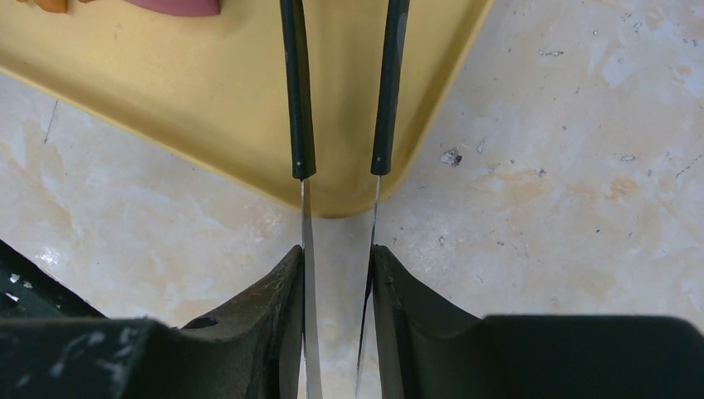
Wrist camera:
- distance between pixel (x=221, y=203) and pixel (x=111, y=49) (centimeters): 7.7
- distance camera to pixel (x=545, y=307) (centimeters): 17.7
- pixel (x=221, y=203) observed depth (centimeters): 16.6
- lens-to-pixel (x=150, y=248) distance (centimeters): 16.8
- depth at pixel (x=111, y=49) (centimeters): 14.8
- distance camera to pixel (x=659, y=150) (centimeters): 16.8
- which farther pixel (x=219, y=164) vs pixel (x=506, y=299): pixel (x=506, y=299)
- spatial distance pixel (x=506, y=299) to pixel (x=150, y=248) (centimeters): 17.3
